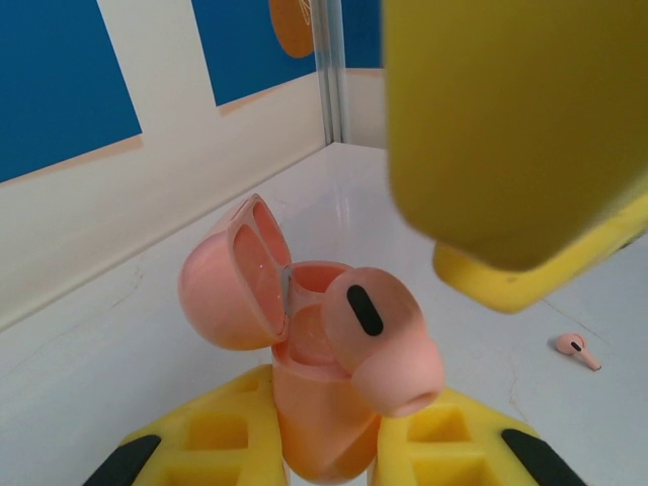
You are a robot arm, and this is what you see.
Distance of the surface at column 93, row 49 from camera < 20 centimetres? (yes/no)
no
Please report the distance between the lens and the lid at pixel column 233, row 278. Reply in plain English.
I'd say 6.7 centimetres.
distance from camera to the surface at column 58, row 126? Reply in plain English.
42.2 centimetres or so.
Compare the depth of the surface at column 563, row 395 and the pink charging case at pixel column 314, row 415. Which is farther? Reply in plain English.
Farther: the surface at column 563, row 395
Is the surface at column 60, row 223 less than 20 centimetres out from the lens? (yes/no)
no
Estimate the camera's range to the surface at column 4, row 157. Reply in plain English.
Looks like 39.1 centimetres.
